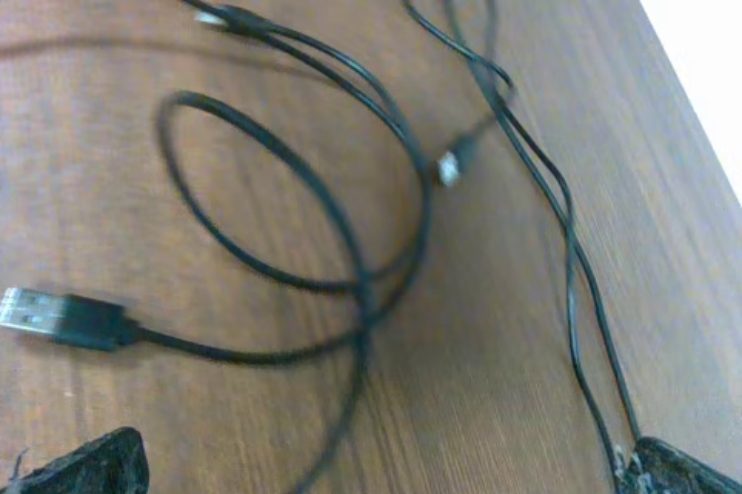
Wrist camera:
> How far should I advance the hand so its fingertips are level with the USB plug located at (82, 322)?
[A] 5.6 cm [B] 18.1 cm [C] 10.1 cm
A
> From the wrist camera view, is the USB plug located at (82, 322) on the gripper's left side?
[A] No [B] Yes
B
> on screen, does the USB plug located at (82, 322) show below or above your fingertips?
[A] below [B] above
B
